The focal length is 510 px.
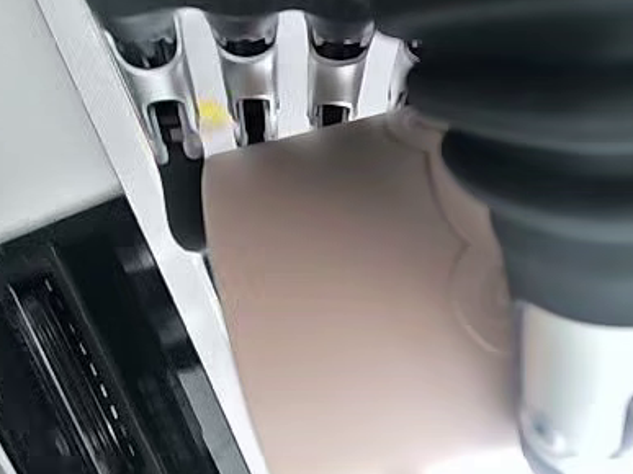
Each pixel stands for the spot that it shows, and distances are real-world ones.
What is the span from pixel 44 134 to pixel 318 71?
58.9cm

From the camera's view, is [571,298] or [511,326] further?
[511,326]

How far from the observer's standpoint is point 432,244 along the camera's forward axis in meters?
0.105

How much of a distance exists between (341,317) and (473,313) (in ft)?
0.088

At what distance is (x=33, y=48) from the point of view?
23.94 inches

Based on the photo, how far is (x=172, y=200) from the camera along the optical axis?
0.424ft

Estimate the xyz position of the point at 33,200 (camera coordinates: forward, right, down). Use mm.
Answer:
(624, -339, -43)

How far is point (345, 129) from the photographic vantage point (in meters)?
0.111

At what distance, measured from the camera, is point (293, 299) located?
0.105 metres

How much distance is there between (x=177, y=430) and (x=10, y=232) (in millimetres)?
323

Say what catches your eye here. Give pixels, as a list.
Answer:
- mug (350, 319)

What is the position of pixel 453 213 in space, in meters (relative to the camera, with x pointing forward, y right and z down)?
(0.103, 0.028, -0.005)

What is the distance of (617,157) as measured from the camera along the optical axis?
61 mm

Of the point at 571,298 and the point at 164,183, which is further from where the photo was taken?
the point at 164,183

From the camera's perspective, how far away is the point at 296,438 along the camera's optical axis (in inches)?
4.11

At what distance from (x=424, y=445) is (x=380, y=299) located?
31mm

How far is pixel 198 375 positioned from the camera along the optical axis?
2.192 feet

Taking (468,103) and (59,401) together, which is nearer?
(468,103)
